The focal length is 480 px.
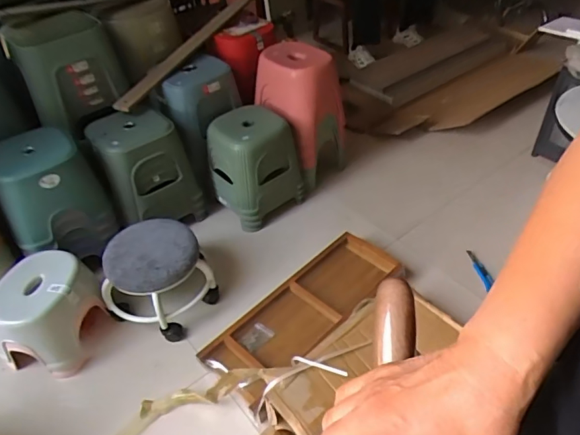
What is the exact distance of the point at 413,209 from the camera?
6.993 ft

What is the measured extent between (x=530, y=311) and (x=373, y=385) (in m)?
0.101

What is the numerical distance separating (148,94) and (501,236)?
1.416 m

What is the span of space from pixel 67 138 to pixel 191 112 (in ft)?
1.491

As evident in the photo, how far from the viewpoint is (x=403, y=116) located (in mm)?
2446

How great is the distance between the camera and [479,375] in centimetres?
26.2

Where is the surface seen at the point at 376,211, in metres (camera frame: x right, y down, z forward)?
(0.373, -0.027, 2.059)

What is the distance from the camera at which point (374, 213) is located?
2053 millimetres

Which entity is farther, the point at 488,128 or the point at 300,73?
the point at 488,128

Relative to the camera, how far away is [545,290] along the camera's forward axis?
0.898 ft

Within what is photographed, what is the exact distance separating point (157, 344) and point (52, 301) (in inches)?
12.48

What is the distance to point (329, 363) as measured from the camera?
123.8cm

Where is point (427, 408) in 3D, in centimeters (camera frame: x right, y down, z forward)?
(7.4, 10.4, 26.1)

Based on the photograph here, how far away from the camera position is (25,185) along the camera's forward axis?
1.383 metres

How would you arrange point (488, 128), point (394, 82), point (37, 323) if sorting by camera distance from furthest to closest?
point (394, 82) > point (488, 128) > point (37, 323)

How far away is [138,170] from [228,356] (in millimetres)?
697

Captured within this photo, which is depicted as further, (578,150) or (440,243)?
(440,243)

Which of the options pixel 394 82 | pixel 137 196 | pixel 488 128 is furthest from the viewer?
pixel 394 82

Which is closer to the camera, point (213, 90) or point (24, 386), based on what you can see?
point (24, 386)

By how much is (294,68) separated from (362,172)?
580 millimetres

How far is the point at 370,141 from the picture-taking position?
2.156 meters

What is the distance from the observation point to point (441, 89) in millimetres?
2642

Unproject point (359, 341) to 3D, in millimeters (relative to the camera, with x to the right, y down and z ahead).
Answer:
(191, 339, 1313)
